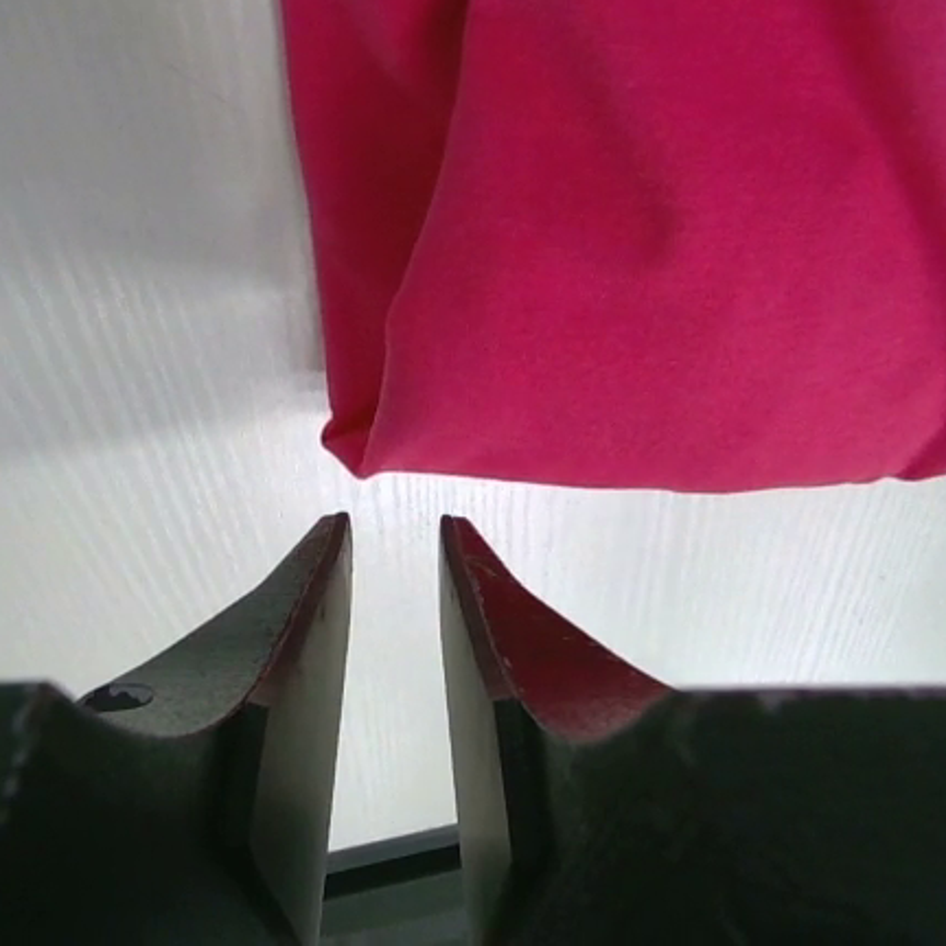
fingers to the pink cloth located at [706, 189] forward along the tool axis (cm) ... 2.2
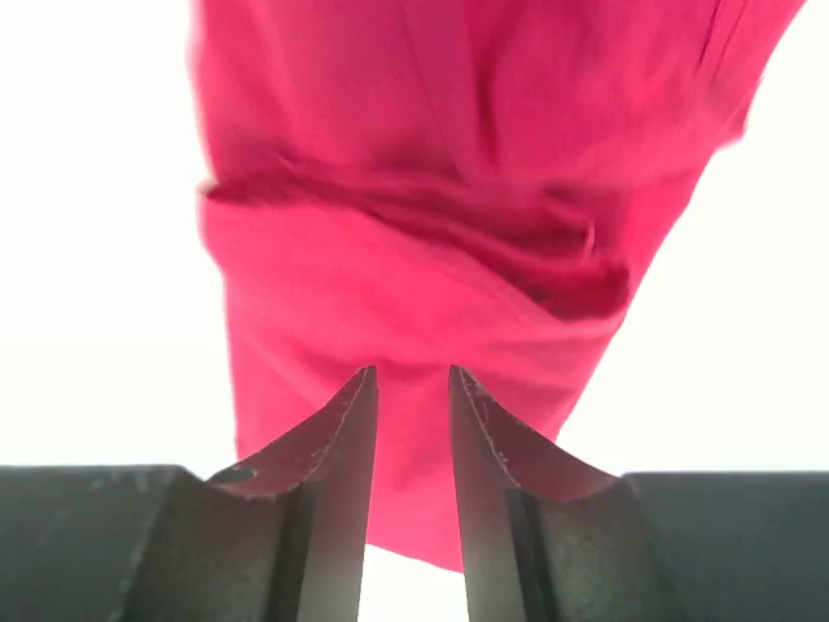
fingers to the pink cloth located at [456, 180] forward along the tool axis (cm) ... 6.1
